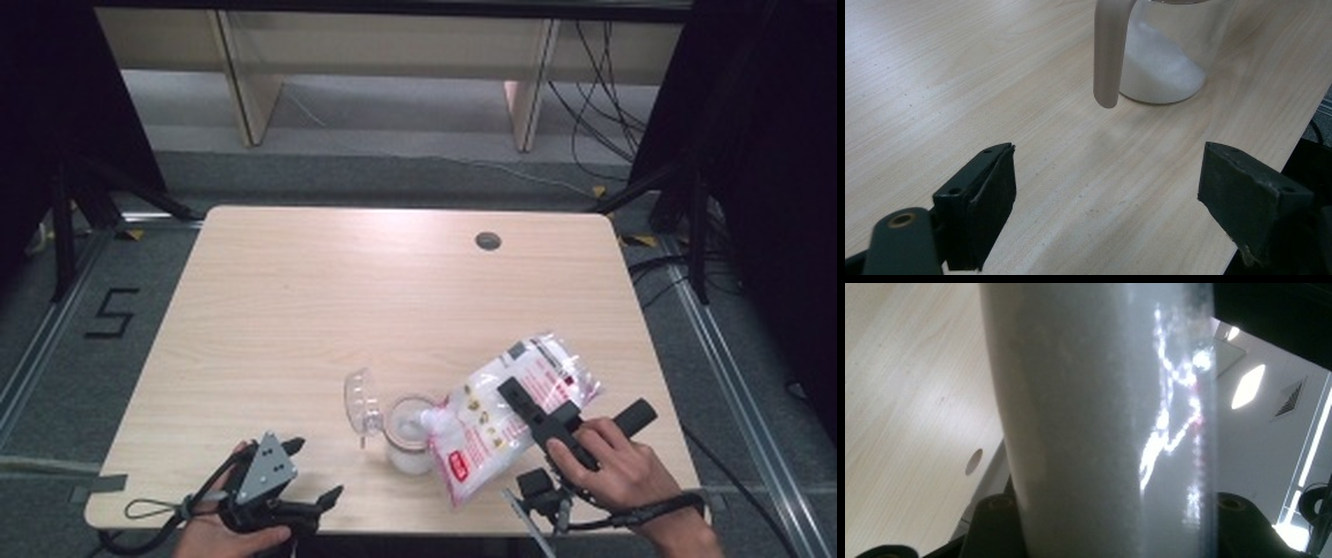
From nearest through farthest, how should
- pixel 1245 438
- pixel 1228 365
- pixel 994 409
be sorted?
1. pixel 994 409
2. pixel 1245 438
3. pixel 1228 365

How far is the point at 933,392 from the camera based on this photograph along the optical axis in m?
0.31

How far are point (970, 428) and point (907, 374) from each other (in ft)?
0.62

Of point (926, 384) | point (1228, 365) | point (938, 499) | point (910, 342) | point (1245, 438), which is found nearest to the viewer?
point (910, 342)

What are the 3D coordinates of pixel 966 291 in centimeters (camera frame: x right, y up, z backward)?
(-11.4, 12.1, -28.8)

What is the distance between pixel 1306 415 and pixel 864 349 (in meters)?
3.58

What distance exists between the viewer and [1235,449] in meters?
3.35

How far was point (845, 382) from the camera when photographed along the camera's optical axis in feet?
0.65

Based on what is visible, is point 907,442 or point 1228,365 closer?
point 907,442

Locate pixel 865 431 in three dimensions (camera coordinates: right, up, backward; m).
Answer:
(-0.176, -0.008, -0.234)

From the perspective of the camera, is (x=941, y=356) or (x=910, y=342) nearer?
(x=910, y=342)

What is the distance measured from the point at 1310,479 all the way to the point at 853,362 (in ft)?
11.12

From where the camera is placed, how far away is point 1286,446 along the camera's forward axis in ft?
9.89

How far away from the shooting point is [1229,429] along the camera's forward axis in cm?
349.0

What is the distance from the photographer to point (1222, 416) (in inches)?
141.88

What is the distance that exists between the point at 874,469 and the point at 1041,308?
28.6 centimetres

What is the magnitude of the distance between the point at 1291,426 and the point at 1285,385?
0.47m

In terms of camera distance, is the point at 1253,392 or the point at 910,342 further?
the point at 1253,392

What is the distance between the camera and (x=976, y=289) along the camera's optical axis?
0.30 m

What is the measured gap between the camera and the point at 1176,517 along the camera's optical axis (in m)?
0.06

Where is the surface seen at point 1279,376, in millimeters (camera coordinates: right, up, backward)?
(1974, 449, -3366)

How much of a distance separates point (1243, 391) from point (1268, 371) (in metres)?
0.30

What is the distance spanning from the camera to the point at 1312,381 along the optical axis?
314.6 cm
